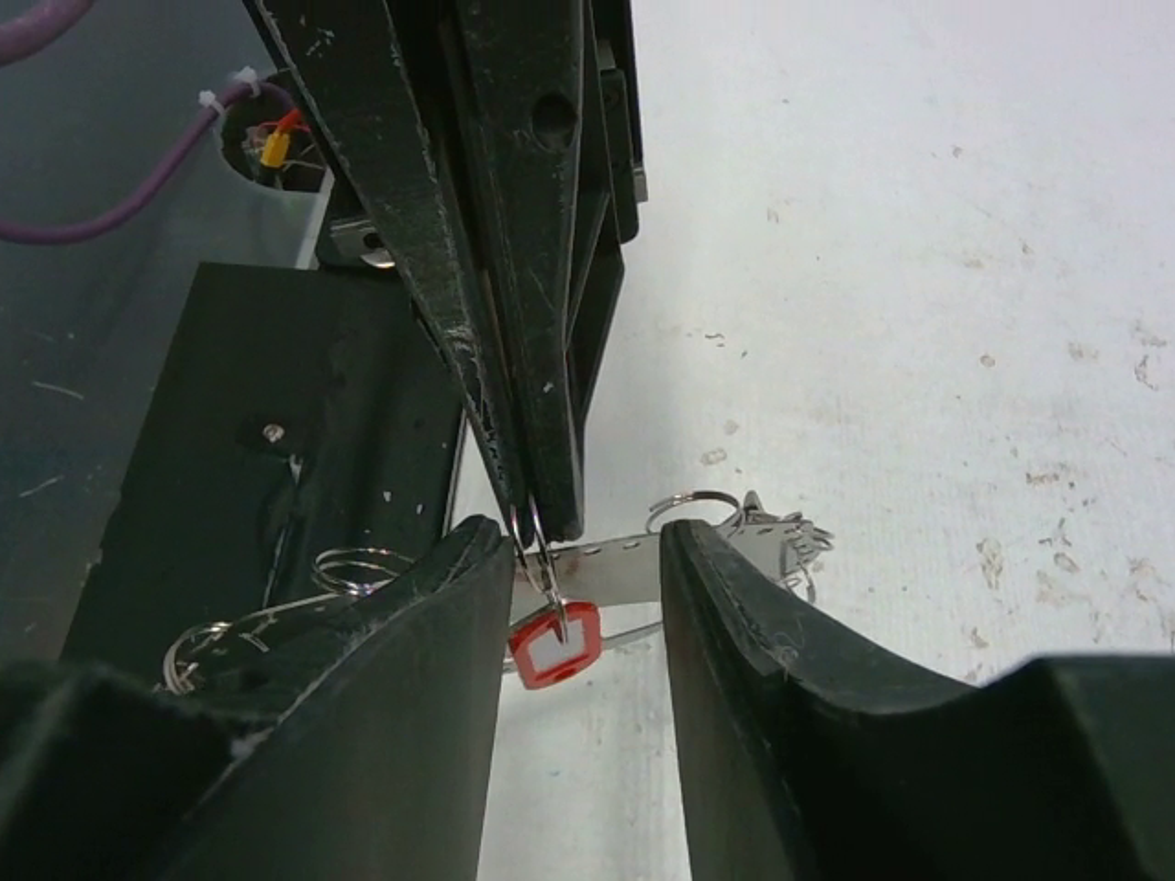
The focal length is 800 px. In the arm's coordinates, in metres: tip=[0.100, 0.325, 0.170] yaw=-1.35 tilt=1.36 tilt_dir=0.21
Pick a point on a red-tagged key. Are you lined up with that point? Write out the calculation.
Red-tagged key: pixel (549, 659)
Where the gripper would land, going straight down: (580, 589)
Gap right in the picture ≈ -0.006 m
Gap up in the picture ≈ -0.014 m
Picture right, in the arm's axes = (cos(yaw), sin(yaw)) = (cos(-1.35), sin(-1.35)) = (0.219, -0.976)
Picture up, in the arm's axes = (-sin(yaw), cos(yaw)) = (0.976, 0.219)
Move = gap right × picture right + gap up × picture up = -0.006 × (0.219, -0.976) + (-0.014) × (0.976, 0.219) = (-0.015, 0.003) m
New position = tip + move = (0.100, 0.325) + (-0.015, 0.003) = (0.085, 0.328) m
Distance to move = √((-0.015)² + 0.003²) = 0.015 m
Lined up (within 0.02 m)? 0.015 < 0.02, so yes
